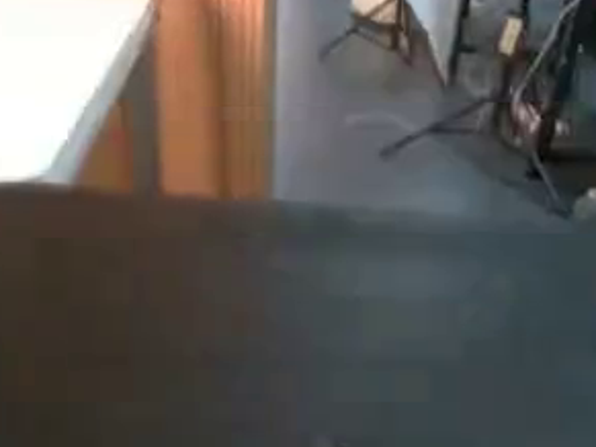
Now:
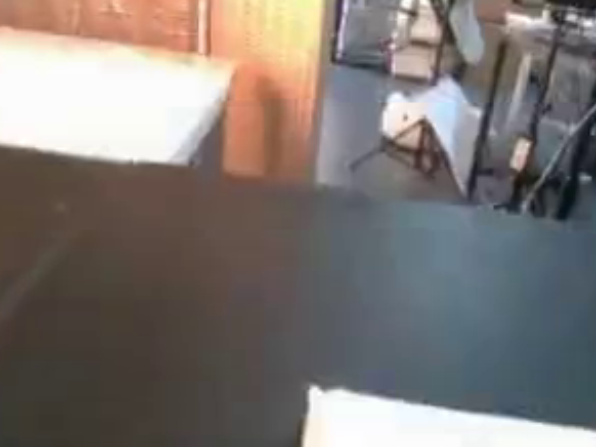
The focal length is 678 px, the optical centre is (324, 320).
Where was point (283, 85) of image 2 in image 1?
out of view
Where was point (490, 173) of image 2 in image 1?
[474, 50]
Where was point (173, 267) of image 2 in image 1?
[27, 431]
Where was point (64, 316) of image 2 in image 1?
out of view
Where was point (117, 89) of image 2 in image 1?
out of view
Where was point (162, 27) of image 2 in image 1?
out of view
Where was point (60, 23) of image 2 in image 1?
out of view
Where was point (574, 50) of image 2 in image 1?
out of view
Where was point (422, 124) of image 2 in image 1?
out of view
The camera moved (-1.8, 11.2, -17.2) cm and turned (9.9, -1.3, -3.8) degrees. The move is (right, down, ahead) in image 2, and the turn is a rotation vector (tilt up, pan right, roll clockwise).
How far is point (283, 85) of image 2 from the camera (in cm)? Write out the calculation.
In image 1: out of view, so can't triangulate
Depth ≈ 104.9 cm
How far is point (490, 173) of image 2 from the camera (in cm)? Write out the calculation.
In image 1: (474, 50)
Lens distortion: small
Without the rotation = (474, 50) rotated by (-9.9, 1.3, 3.8) degrees = (495, 187)
Parallax in y = 187 - 173 = 14 px
Pixels from centre = 187 - 320 = -133 px
Depth = (focal length * move down - pixels from centre * move ahead) / parallax = (678 * 11.2 - (-133) * (-17.2)) / 14 = (7593.6 - 2287.6) / 14 = 5306 / 14 = 379.0 cm
